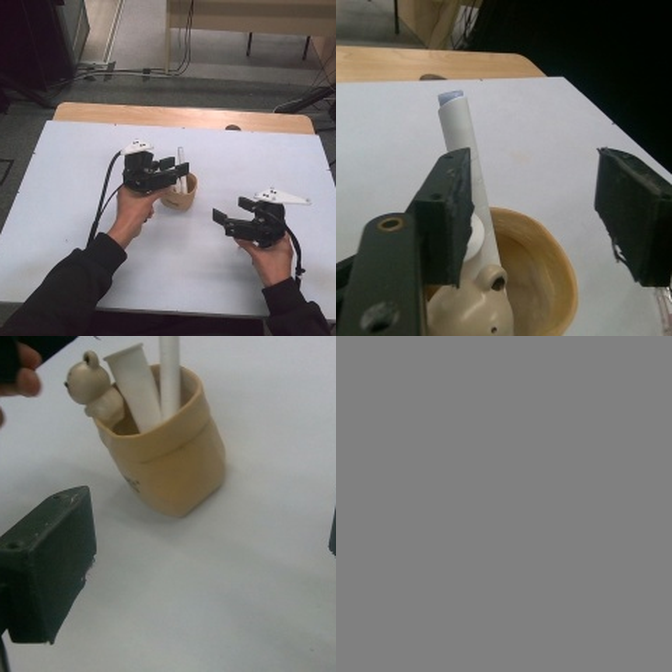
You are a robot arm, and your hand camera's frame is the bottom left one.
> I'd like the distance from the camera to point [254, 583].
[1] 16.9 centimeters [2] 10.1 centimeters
[1] 16.9 centimeters
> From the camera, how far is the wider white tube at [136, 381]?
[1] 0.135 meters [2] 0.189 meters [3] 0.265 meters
[2] 0.189 meters
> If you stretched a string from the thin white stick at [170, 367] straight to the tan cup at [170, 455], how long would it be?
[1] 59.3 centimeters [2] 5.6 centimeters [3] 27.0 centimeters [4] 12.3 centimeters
[2] 5.6 centimeters
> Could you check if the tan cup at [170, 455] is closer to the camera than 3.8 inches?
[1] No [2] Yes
[1] No
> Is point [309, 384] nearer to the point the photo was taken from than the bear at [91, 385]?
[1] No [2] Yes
[1] No
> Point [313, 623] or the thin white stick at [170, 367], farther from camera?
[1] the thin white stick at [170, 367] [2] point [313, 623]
[1] the thin white stick at [170, 367]
